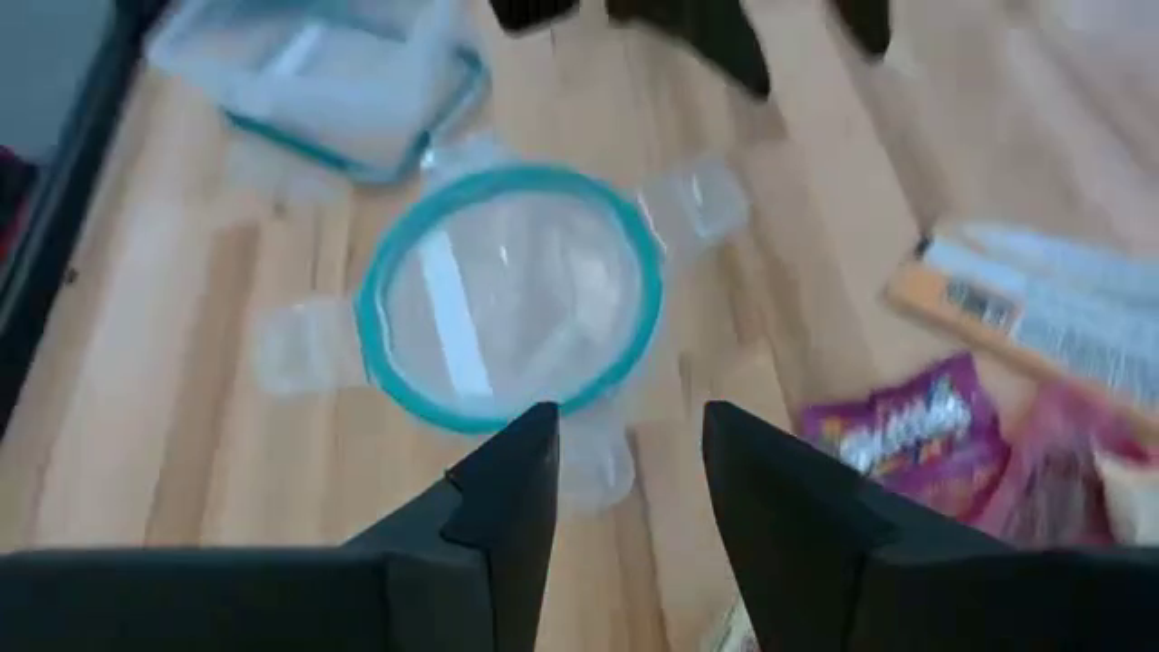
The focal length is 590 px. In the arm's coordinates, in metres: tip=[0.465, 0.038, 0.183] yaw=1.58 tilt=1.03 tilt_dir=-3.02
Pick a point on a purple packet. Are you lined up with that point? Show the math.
Purple packet: pixel (915, 435)
Spot straight below the gripper: (687, 624)
Gap right in the image ≈ 0.105 m
Gap up in the image ≈ 0.066 m
Image right, in the arm's axes = (cos(yaw), sin(yaw)) = (cos(1.58), sin(1.58)) = (-0.009, 1.000)
Image up, in the arm's axes = (-sin(yaw), cos(yaw)) = (-1.000, -0.009)
Move = gap right × image right + gap up × image up = 0.105 × (-0.009, 1.000) + 0.066 × (-1.000, -0.009) = (-0.067, 0.104) m
Goal = tip + move = (0.465, 0.038) + (-0.067, 0.104) = (0.398, 0.142) m
Distance to move = √((-0.067)² + 0.104²) = 0.124 m
Lined up (within 0.02 m)? 0.124 ≥ 0.02, so no
